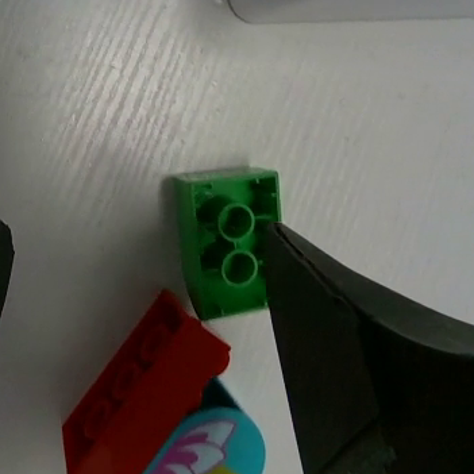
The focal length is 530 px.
Ignoring left-right and up-down, how far ahead of the fingers along the gripper's axis is the green brick @ (226, 207) (cm)?
Answer: 2.2 centimeters.
